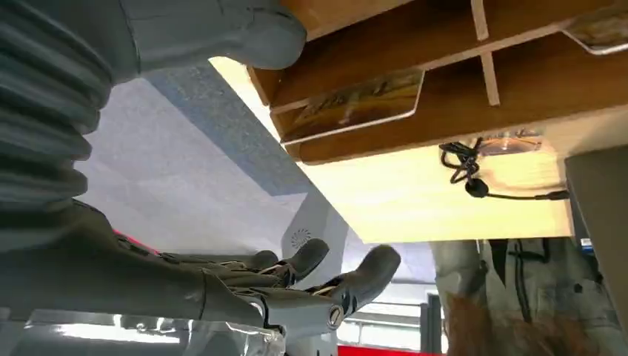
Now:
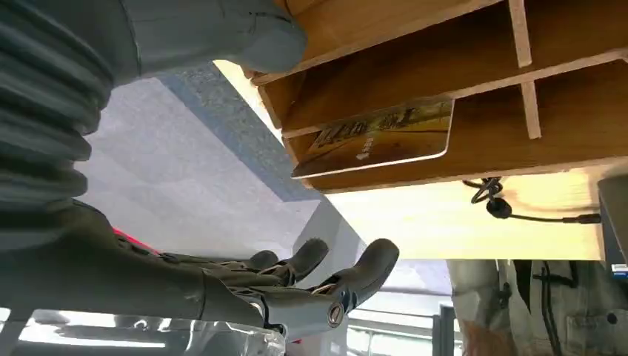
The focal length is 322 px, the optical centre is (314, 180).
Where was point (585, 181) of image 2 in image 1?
[553, 159]
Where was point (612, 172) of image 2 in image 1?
[577, 149]
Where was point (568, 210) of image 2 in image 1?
[539, 188]
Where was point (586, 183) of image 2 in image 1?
[554, 161]
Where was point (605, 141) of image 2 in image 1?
[552, 104]
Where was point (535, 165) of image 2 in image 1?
[495, 127]
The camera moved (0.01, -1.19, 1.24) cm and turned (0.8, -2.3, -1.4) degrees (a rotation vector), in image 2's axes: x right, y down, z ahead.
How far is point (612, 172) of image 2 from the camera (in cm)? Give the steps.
Match in image 1: (577, 149)
Lens distortion: small
Without the rotation = (577, 149) rotated by (-0.8, 2.3, 1.4) degrees = (600, 159)
Parallax in y = 159 - 172 = -13 px
Pixels from centre = 159 - 180 = -21 px
Depth = (focal length × move down - pixels from centre × move ahead) / parallax = (322 × (-1.19) - (-21) × 1.24) / (-13) = (-383.18 - (-26.04)) / (-13) = -357.14 / (-13) = 27.5 cm
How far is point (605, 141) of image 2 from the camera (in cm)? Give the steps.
Match in image 1: (552, 104)
Lens distortion: small
Without the rotation = (552, 104) rotated by (-0.8, 2.3, 1.4) degrees = (574, 113)
Parallax in x = 574 - 605 = -31 px
Pixels from centre = 574 - 314 = 260 px
Depth = (focal length × move right - pixels from centre × move ahead) / parallax = (322 × 0.01 - 260 × 1.24) / (-31) = (3.22 - 322.4) / (-31) = -319.18 / (-31) = 10.3 cm
